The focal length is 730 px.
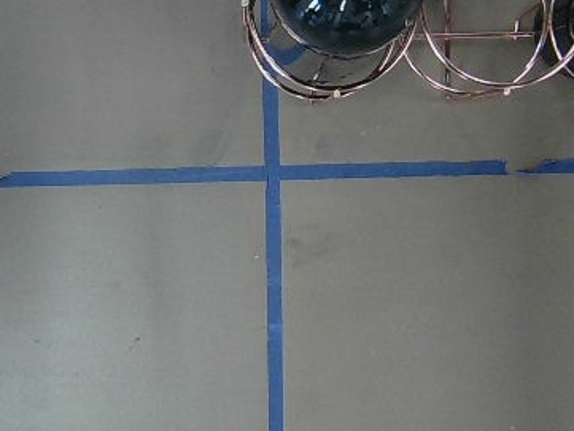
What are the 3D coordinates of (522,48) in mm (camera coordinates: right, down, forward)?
(153, -109, 485)

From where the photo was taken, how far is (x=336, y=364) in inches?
19.67

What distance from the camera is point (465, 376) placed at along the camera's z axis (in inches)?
19.84

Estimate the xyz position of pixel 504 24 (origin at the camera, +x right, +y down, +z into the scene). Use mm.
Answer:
(141, -124, 483)

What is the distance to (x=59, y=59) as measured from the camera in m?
0.473

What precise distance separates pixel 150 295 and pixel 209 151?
4.09 inches

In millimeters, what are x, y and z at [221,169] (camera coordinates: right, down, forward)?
(-43, -31, 484)

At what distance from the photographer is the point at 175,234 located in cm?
48.7

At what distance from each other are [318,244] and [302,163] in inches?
2.17

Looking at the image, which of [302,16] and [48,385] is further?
[48,385]

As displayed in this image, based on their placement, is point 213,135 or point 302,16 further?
point 213,135

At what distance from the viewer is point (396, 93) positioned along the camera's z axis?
0.485 meters

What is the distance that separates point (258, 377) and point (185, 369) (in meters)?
0.050

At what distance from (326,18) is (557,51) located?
178 mm

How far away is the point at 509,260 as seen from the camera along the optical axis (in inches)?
19.60

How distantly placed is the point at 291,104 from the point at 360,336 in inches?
6.37

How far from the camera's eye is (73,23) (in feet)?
1.547

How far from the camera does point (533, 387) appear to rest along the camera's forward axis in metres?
0.506

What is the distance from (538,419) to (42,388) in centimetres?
33.7

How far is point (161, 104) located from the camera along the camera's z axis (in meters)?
0.479
